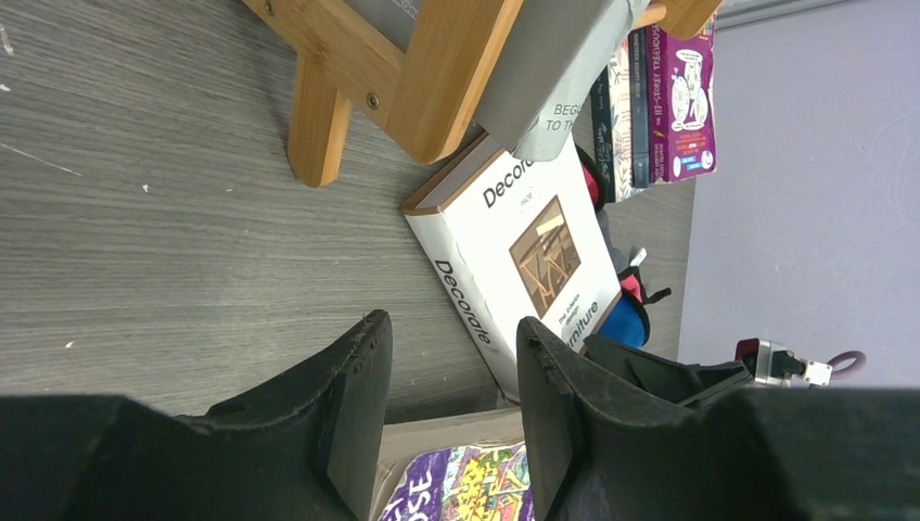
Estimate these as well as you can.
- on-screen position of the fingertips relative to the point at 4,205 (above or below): below
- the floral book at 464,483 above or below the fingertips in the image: below
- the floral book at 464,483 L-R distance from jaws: 0.2 inches right
